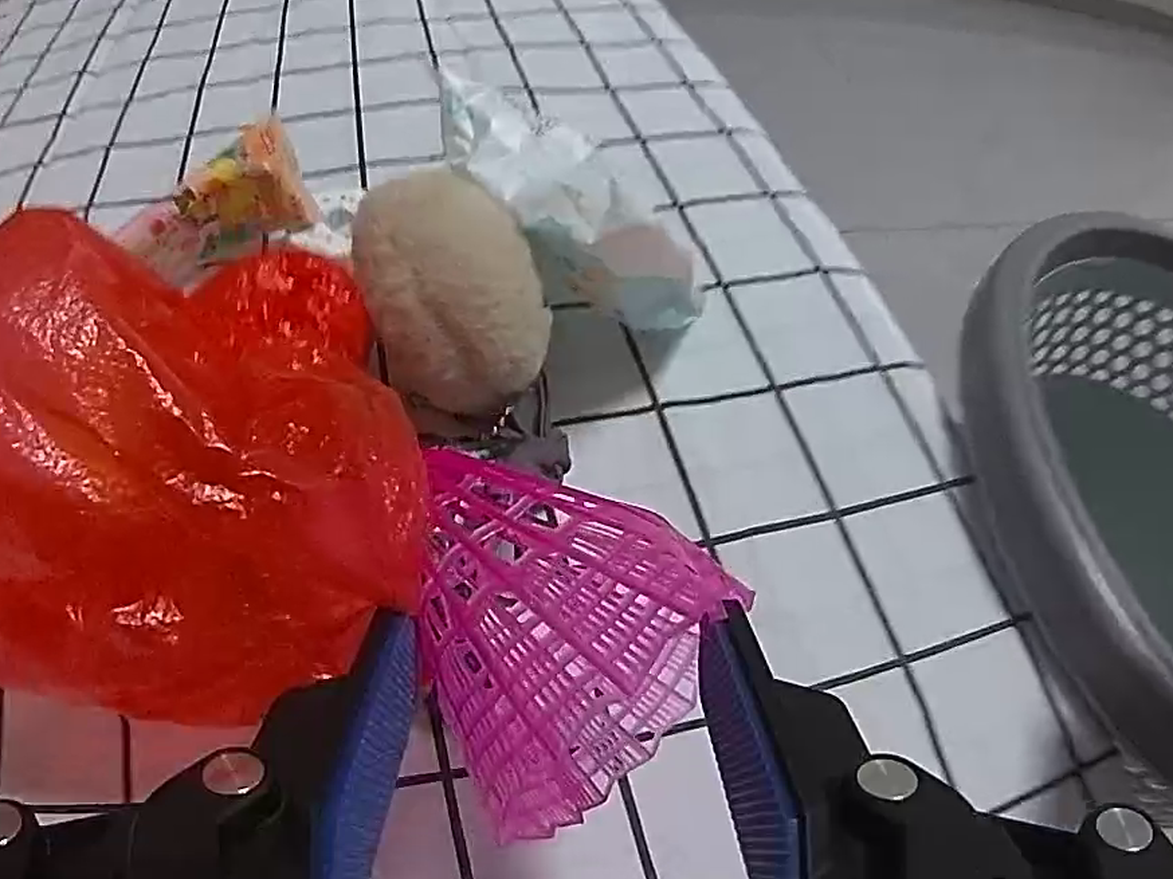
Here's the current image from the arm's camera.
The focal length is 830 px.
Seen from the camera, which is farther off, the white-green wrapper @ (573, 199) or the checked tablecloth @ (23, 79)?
the checked tablecloth
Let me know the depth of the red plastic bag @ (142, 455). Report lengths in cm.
11.6 centimetres
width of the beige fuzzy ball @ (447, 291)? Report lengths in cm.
4.3 centimetres
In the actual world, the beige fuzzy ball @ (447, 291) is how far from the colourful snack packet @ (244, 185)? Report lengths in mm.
103 millimetres
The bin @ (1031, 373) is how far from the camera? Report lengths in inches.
8.8 inches
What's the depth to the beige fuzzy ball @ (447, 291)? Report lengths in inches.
7.6 inches
